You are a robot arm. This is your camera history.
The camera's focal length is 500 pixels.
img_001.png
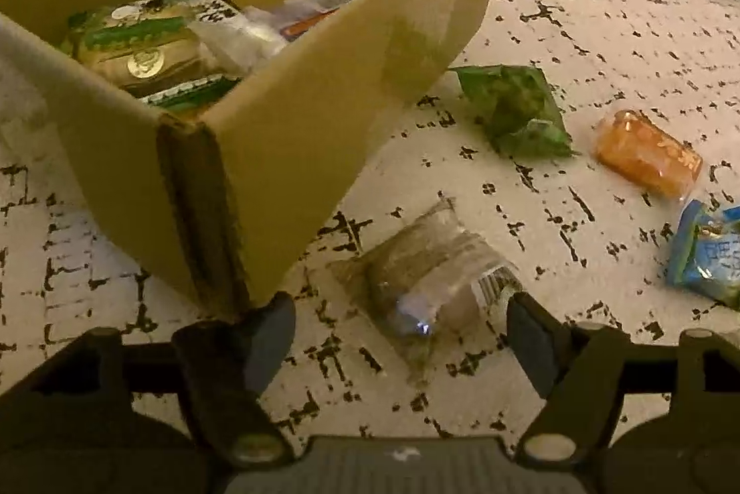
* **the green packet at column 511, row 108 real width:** 3.5 centimeters
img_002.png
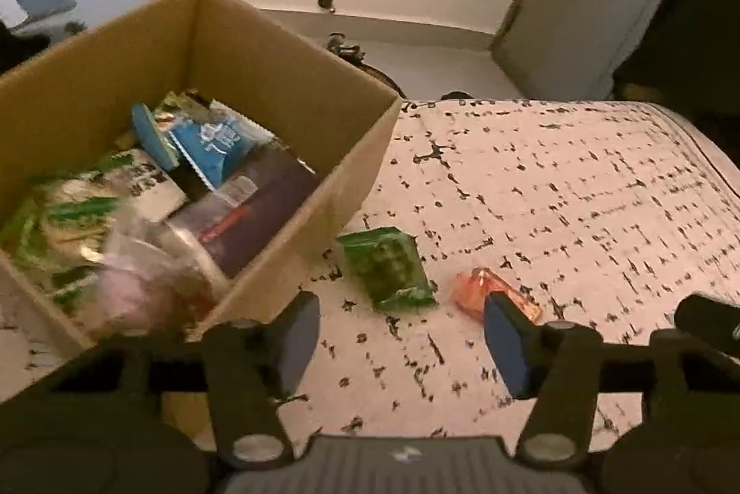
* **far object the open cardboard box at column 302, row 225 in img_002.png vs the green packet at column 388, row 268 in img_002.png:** the green packet
